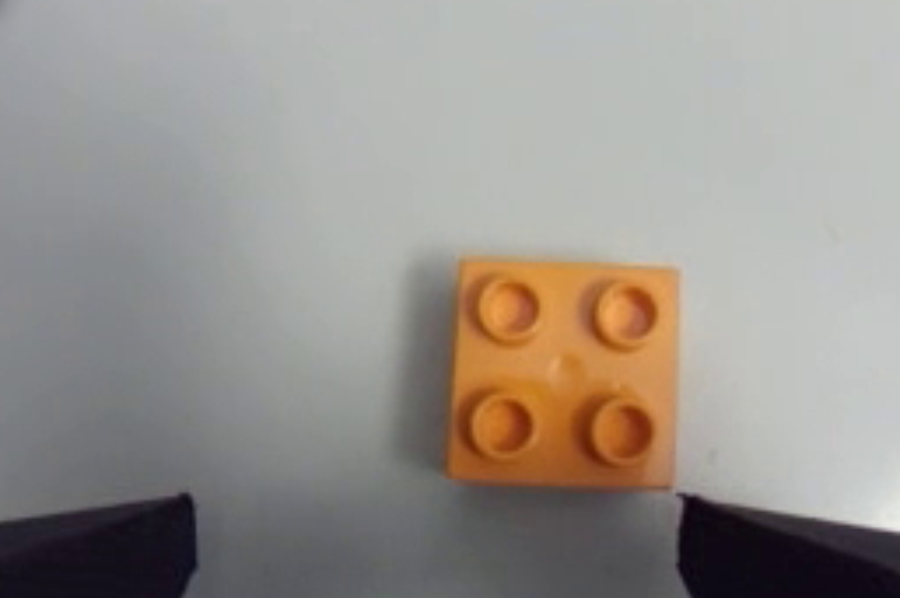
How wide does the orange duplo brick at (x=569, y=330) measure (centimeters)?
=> Best guess: 3.1 centimeters.
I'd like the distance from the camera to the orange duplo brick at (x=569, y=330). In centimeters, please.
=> Looks like 11.0 centimeters.
